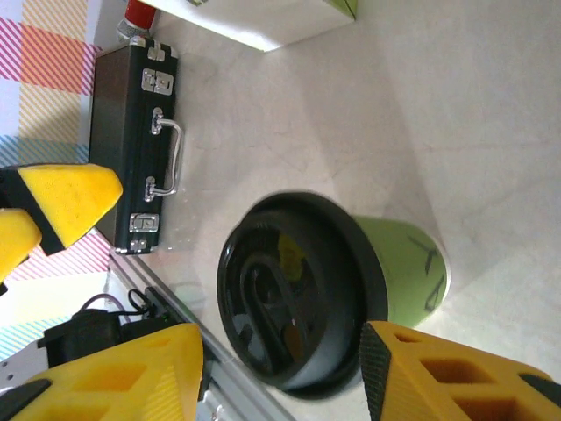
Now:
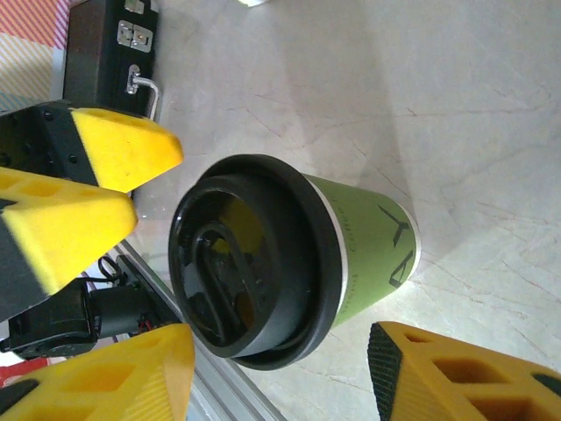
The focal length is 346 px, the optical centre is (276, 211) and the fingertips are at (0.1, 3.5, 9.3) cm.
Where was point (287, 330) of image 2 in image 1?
[335, 361]
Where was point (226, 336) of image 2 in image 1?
[274, 366]
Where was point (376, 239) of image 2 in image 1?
[409, 268]
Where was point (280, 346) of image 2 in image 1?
[327, 378]
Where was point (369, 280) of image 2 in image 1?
[406, 308]
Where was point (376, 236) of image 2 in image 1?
[409, 265]
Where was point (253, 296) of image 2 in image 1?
[300, 327]
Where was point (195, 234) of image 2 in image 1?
[242, 267]
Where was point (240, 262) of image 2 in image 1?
[286, 294]
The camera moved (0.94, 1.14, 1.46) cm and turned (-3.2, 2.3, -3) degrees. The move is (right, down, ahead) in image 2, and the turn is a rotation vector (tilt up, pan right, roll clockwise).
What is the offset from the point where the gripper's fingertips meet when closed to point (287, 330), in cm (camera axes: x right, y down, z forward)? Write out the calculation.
Same point in image 1: (335, 361)
Lens distortion: small
Without the rotation = (335, 361) rotated by (3.2, -2.3, 3) degrees = (312, 340)
Disparity in x = 312 - 287 = 25 px
Pixels from centre = 312 - 276 = 36 px
Depth = (focal length * move right - pixels from centre * move ahead) / disparity = (346 * 0.94 - 36 * 1.46) / 25 = (325.24 - 52.56) / 25 = 272.68 / 25 = 10.9 cm
Right of the camera = (x - centre x) * depth / focal length = (287 - 276) * 10.9 / 346 = 0.3 cm
Down from the camera = (y - centre y) * depth / focal length = (330 - 211) * 10.9 / 346 = 3.7 cm
From the fingertips = (right, down, depth) - fingertips = (0.3, 3.7, 10.9) - (0.1, 3.5, 9.3) = (0.2, 0.2, 1.6) cm
Between the fingers? maybe
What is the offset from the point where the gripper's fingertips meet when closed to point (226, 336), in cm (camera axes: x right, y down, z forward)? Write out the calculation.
Same point in image 1: (274, 366)
Lens distortion: small
Without the rotation = (274, 366) rotated by (3.2, -2.3, 3) degrees = (253, 343)
Disparity in x = 253 - 226 = 27 px
Pixels from centre = 253 - 276 = -23 px
Depth = (focal length * move right - pixels from centre * move ahead) / disparity = (346 * 0.94 - (-23) * 1.46) / 27 = (325.24 - (-33.58)) / 27 = 358.82 / 27 = 13.3 cm
Right of the camera = (x - centre x) * depth / focal length = (226 - 276) * 13.3 / 346 = -1.9 cm
Down from the camera = (y - centre y) * depth / focal length = (336 - 211) * 13.3 / 346 = 4.8 cm
From the fingertips = (right, down, depth) - fingertips = (-1.9, 4.8, 13.3) - (0.1, 3.5, 9.3) = (-2.0, 1.3, 4.0) cm
Between the fingers? no
